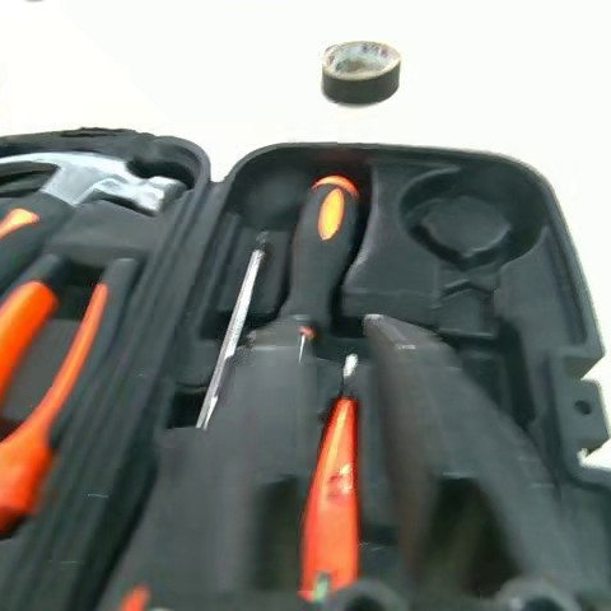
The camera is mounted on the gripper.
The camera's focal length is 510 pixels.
The distance separating the screwdriver handle at 326,229 and the tape measure at 360,70 is roughly 16cm.
